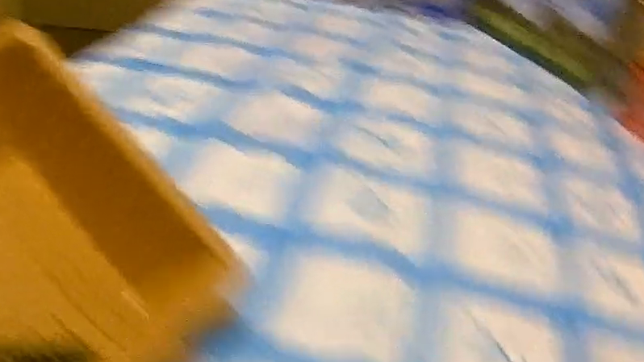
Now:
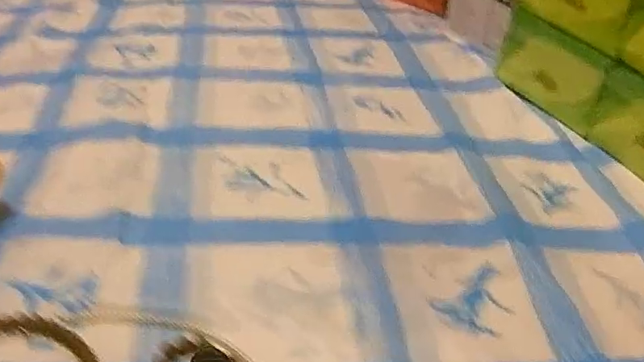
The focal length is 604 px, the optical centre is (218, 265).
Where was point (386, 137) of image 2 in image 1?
[617, 319]
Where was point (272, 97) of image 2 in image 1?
[517, 242]
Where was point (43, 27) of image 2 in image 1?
[288, 81]
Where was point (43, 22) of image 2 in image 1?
[287, 74]
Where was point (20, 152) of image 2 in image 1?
[265, 250]
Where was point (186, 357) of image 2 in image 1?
out of view
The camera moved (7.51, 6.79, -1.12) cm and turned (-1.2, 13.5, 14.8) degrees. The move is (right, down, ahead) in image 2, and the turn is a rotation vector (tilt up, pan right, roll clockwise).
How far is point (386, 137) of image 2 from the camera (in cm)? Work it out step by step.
Same point in image 1: (617, 319)
Lens distortion: too large to triangulate
Depth by eye: about 45.4 cm
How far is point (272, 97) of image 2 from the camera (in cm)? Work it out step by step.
Same point in image 1: (517, 242)
Lens distortion: too large to triangulate
Depth by eye: about 50.3 cm
